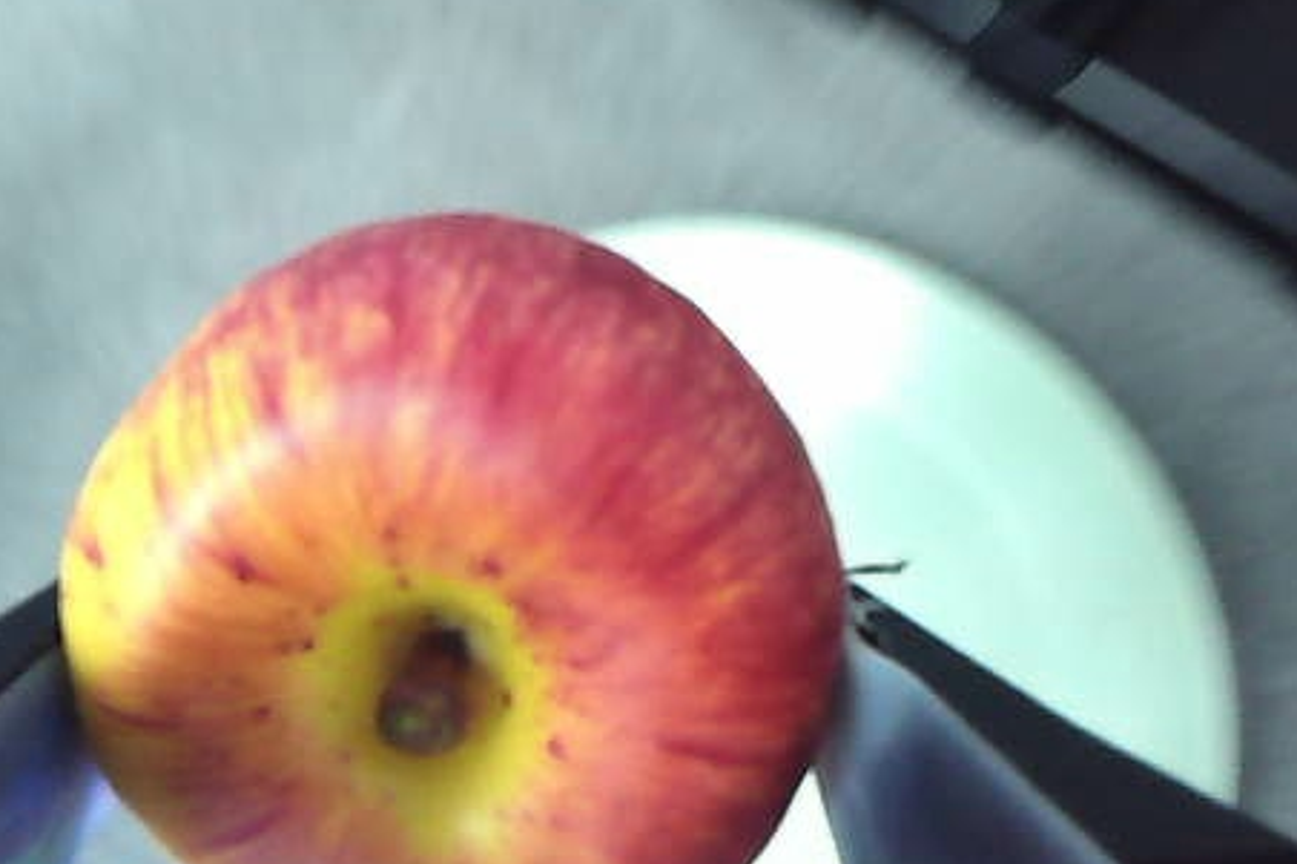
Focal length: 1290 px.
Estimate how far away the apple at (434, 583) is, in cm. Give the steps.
Actual size ≈ 6.9 cm
Opposite edges: (165, 365), (758, 846)
Apparent size = sqrt((758 - 165)^2 + (846 - 365)^2) = 764 px
Depth = focal length * actual size / apparent size = 1290 * 6.9 / 764 = 11.7 cm
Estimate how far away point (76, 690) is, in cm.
11.9
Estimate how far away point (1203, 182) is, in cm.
28.3
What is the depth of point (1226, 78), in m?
0.298
